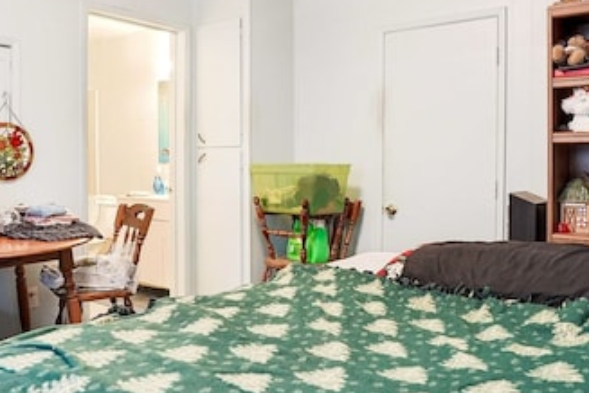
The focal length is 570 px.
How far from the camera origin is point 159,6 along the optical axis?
3915mm

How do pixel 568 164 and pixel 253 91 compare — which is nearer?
pixel 568 164

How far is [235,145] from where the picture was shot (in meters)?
3.99

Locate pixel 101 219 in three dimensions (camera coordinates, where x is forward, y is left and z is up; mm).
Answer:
(5507, 1884, -210)

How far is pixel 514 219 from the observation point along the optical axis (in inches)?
119

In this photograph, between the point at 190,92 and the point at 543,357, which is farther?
the point at 190,92

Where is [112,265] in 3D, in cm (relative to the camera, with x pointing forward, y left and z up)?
(323, 104, -39)

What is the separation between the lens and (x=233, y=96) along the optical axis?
3.99 meters

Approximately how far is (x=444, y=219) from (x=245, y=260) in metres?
1.35

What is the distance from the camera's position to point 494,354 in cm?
140

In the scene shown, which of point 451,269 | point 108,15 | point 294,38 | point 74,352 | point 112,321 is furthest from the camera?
point 294,38

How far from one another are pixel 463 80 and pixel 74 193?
8.24 feet

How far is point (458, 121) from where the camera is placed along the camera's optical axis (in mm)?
3553

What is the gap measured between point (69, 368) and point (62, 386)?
0.08 m

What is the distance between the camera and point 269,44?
4.05 metres

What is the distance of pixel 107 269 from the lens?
3.21 meters

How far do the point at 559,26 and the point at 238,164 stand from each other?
7.10 feet

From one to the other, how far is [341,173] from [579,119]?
1.47m

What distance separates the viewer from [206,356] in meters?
1.33

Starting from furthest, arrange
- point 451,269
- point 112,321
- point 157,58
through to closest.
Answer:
point 157,58
point 451,269
point 112,321

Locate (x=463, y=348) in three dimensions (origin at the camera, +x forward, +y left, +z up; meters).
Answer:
(1.44, -0.42, -0.37)

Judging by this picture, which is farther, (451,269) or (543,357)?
(451,269)

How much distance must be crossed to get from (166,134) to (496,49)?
3.00 m
